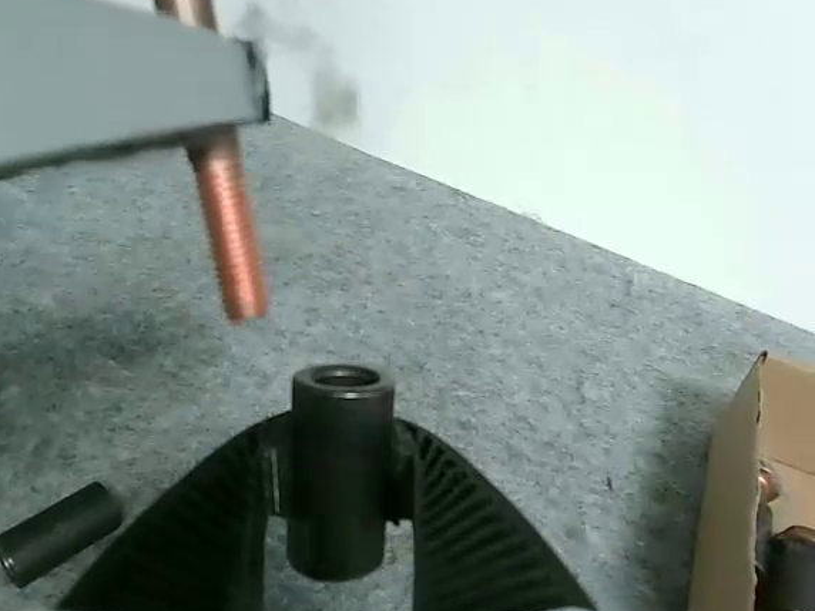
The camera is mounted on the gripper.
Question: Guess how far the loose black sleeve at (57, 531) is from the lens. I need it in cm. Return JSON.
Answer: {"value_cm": 20.2}

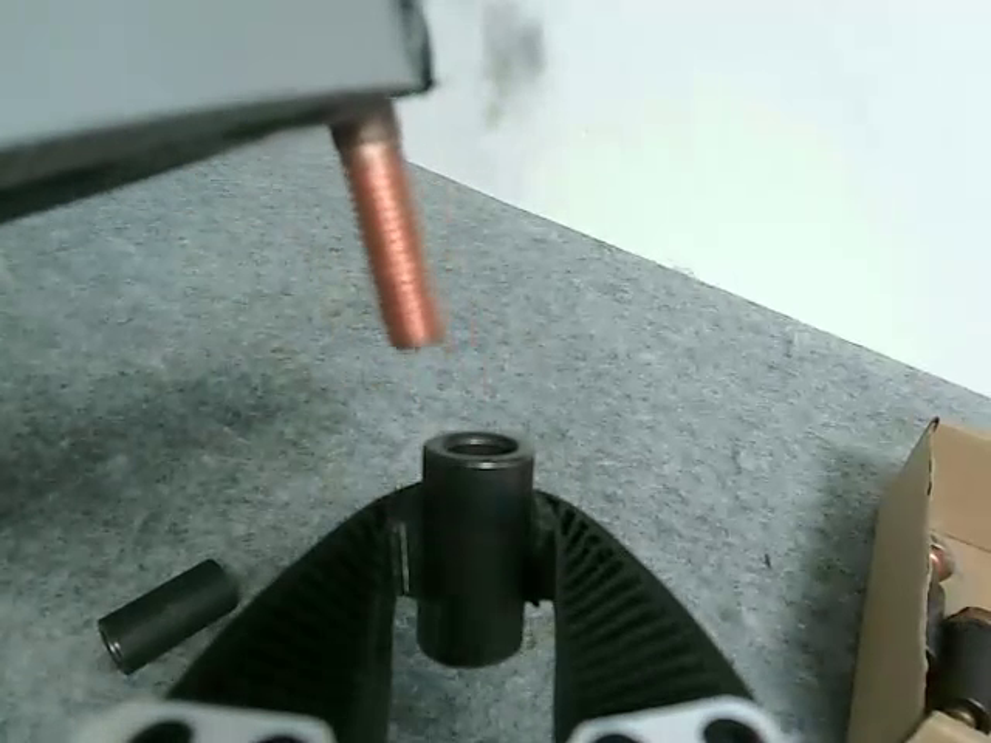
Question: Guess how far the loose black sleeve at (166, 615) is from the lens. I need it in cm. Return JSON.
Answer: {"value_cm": 20.2}

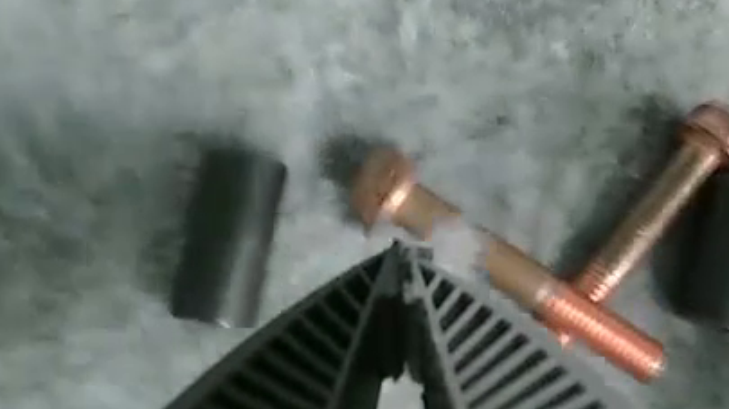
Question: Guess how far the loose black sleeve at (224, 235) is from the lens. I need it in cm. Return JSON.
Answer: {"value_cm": 15.6}

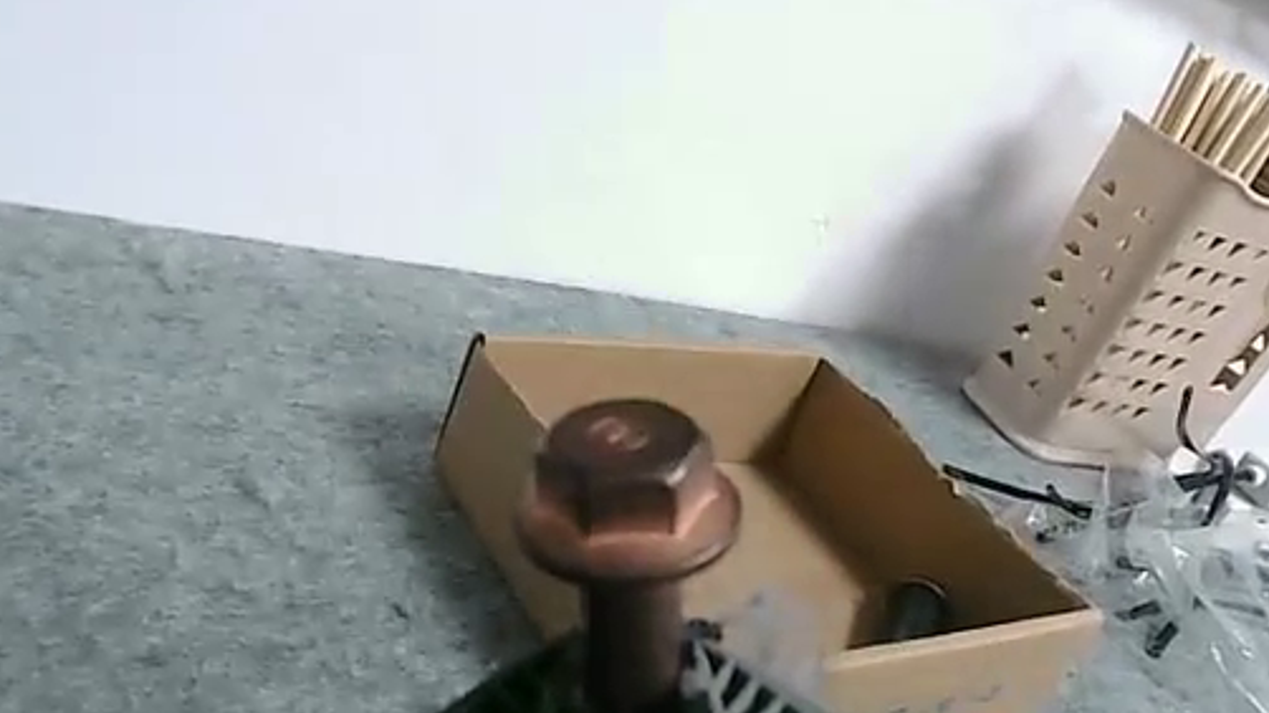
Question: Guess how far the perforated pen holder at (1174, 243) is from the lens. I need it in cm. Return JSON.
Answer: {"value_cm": 51.5}

